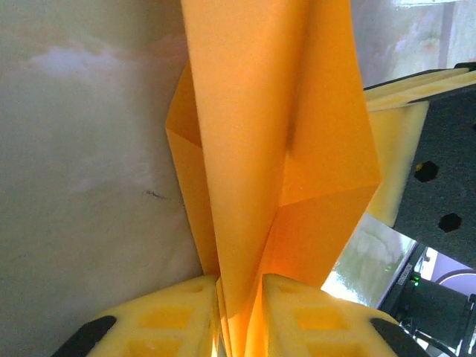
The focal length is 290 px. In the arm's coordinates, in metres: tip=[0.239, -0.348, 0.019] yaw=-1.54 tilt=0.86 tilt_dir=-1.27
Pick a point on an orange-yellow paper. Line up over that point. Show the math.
Orange-yellow paper: pixel (268, 129)
Spot straight below the gripper: (241, 269)
Error right in the image ≈ 0.000 m
Error up in the image ≈ 0.046 m
Image right, in the arm's axes = (cos(yaw), sin(yaw)) = (cos(-1.54), sin(-1.54)) = (0.031, -1.000)
Image up, in the arm's axes = (-sin(yaw), cos(yaw)) = (1.000, 0.031)
Move = error right × image right + error up × image up = 0.000 × (0.031, -1.000) + 0.046 × (1.000, 0.031) = (0.046, 0.001) m
Target = tip + move = (0.239, -0.348) + (0.046, 0.001) = (0.285, -0.347) m
Distance to move = √(0.046² + 0.001²) = 0.046 m
Already lined up (within 0.02 m)? 0.046 ≥ 0.02, so no
